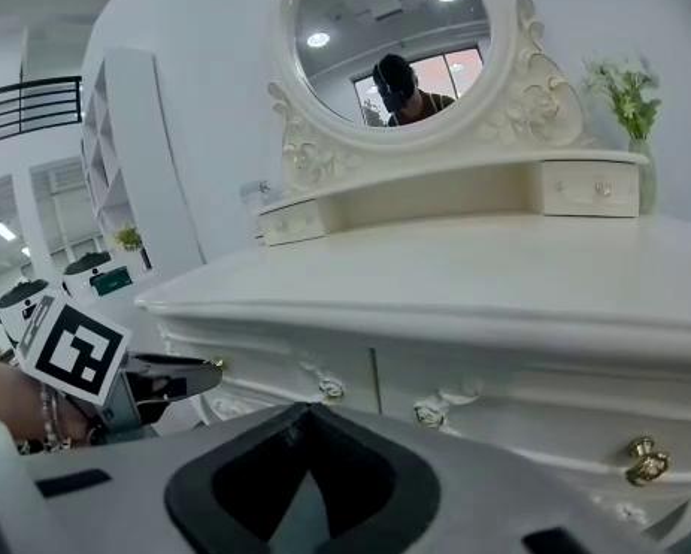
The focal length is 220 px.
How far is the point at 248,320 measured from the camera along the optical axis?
0.549 ft

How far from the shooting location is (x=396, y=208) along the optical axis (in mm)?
466

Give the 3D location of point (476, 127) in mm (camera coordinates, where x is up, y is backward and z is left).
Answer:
(275, -357, -250)

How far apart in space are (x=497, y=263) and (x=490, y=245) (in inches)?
2.11

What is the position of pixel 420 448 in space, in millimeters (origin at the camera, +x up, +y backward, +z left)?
(-57, -63, -27)

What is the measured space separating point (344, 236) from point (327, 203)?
0.099 metres

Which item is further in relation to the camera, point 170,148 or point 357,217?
point 170,148

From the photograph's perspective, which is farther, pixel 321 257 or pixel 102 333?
pixel 321 257

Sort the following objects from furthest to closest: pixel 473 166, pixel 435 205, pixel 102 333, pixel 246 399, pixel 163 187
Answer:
pixel 163 187 → pixel 435 205 → pixel 473 166 → pixel 246 399 → pixel 102 333

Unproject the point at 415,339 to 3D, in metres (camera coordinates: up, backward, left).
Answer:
(-0.032, -0.113, -0.037)

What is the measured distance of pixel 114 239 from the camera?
2.502 feet

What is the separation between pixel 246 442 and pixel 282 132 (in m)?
0.656

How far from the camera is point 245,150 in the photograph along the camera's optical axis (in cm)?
61.8

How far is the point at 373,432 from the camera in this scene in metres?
0.075

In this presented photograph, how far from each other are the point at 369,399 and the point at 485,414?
3.45 inches

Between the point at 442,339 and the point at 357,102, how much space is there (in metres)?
0.553

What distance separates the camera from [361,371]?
162 millimetres

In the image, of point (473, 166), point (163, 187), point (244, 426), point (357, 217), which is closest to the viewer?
point (244, 426)

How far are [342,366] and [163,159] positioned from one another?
1184mm

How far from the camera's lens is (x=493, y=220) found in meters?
0.312

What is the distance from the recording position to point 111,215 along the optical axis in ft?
3.131

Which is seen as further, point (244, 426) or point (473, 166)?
point (473, 166)

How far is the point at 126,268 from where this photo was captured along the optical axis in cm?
69.6
